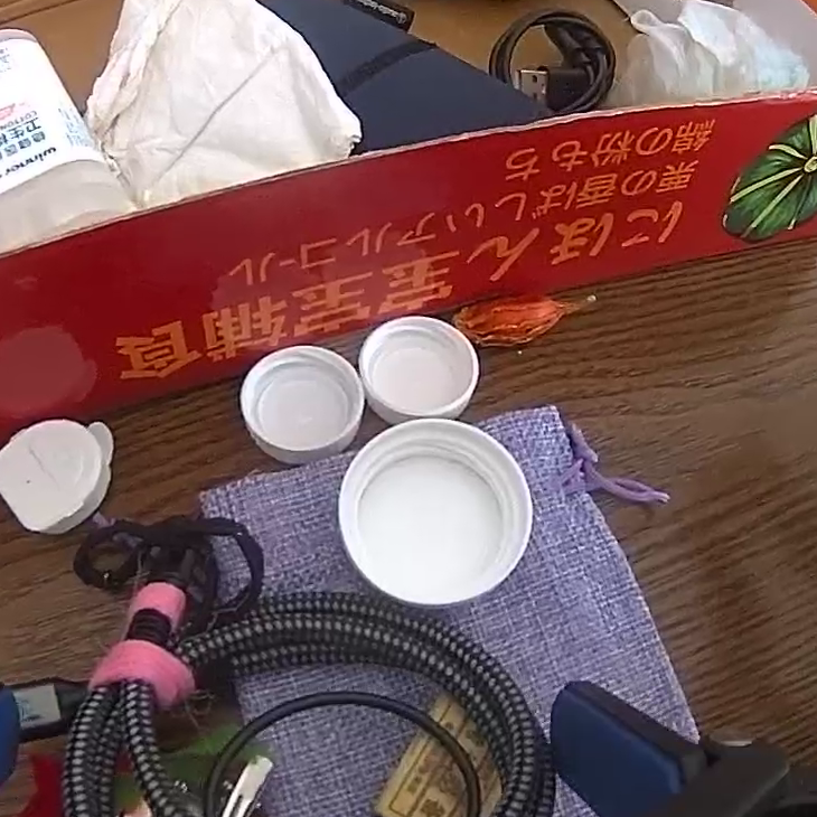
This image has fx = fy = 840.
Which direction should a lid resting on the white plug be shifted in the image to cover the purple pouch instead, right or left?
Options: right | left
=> right
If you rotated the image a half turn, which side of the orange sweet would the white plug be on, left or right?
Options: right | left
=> right
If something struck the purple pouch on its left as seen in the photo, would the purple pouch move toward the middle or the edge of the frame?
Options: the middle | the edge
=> the edge
